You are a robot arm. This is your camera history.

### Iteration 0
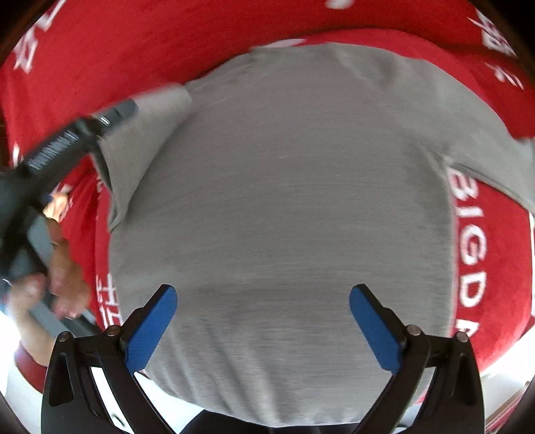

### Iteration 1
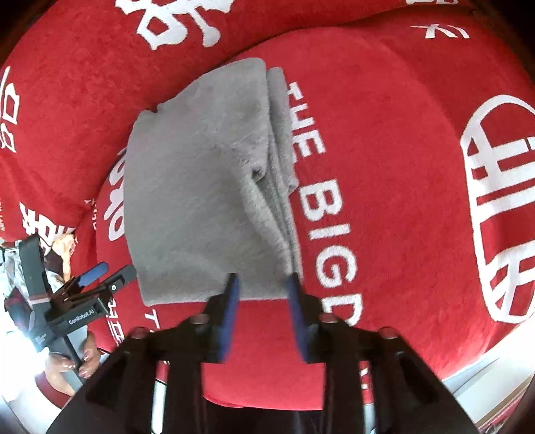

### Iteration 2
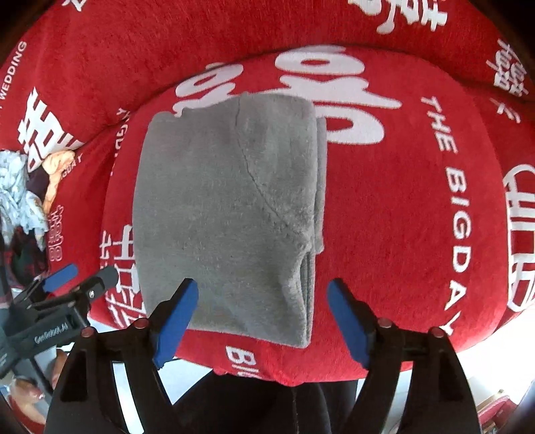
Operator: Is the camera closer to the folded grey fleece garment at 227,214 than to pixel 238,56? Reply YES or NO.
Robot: YES.
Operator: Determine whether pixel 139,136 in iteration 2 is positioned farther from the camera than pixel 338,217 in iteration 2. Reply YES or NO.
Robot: YES.
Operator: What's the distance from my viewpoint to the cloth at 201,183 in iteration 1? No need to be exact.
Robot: 18 centimeters, roughly.
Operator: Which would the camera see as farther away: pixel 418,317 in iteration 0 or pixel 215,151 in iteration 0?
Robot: That's pixel 215,151 in iteration 0.
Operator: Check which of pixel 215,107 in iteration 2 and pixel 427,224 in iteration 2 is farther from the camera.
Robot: That's pixel 215,107 in iteration 2.
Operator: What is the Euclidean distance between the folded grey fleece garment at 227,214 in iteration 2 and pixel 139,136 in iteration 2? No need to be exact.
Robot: My estimate is 29 centimeters.
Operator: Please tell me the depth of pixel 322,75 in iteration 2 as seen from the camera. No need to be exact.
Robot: It's 21 centimeters away.
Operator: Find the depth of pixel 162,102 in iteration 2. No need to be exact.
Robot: It's roughly 30 centimeters from the lens.
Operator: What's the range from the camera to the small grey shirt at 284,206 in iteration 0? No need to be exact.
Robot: Depth: 17 centimeters.
